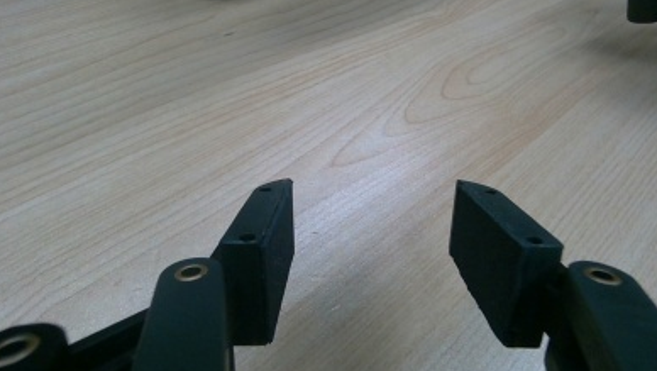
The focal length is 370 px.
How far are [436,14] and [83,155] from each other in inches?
8.65

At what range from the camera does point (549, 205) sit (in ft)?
0.503

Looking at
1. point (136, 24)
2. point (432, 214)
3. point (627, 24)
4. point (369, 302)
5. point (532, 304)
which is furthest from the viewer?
point (627, 24)

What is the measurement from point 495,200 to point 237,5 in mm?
205

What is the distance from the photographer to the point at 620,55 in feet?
0.775

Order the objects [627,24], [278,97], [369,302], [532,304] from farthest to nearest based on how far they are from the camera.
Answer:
[627,24] → [278,97] → [369,302] → [532,304]

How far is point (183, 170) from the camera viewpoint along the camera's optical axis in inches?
5.83

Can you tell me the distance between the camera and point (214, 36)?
205mm

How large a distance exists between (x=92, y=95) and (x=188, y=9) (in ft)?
0.280

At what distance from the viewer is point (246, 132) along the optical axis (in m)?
0.163

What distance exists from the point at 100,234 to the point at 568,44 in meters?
0.284

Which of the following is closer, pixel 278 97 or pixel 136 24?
pixel 278 97

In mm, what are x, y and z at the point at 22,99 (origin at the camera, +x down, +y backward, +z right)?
(-38, -164, -133)

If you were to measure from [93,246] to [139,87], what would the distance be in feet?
0.276

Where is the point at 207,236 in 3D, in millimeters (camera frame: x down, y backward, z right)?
(18, -131, -43)

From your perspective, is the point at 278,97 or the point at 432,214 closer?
the point at 432,214

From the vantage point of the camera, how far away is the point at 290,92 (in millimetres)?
182

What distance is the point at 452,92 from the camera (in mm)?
194

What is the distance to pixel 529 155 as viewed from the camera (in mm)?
171

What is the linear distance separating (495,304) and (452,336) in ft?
0.151

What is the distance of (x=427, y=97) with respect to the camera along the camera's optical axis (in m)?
0.189

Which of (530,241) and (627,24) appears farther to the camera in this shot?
(627,24)

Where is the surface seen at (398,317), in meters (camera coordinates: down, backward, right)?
(0.043, -0.119, 0.023)
